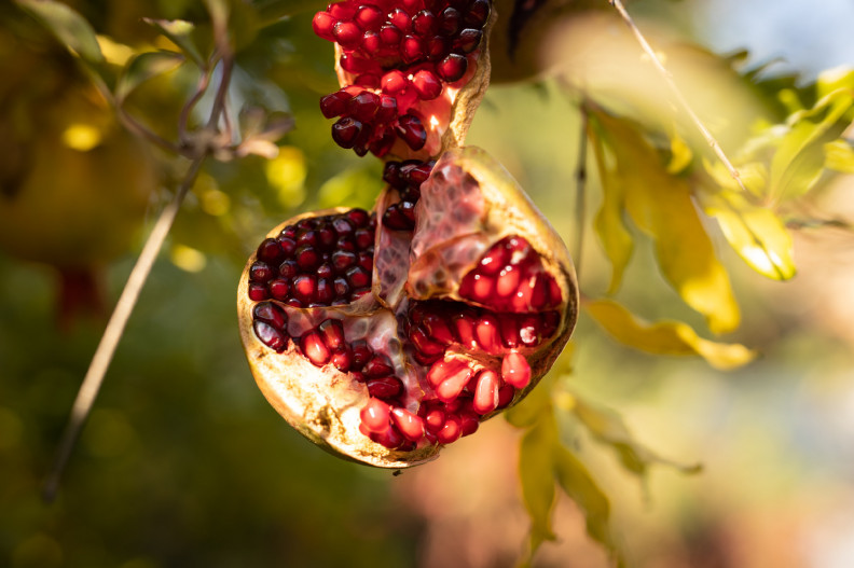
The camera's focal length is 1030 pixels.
Held next to each other, which is bigger, the thin twig seen at column 118, row 330 or the yellowing leaf seen at column 670, row 224?
thin twig
What does the pomegranate seen at column 409, row 309 measure across, in cm? Leave out the unit.
7.8
In the real world, how wide is the yellowing leaf seen at column 670, row 224, in cm? Leave out the unit.
1.5
Tell me how wide the thin twig seen at column 118, row 330 is. I need it in cm. Leave out the unit.
0.4
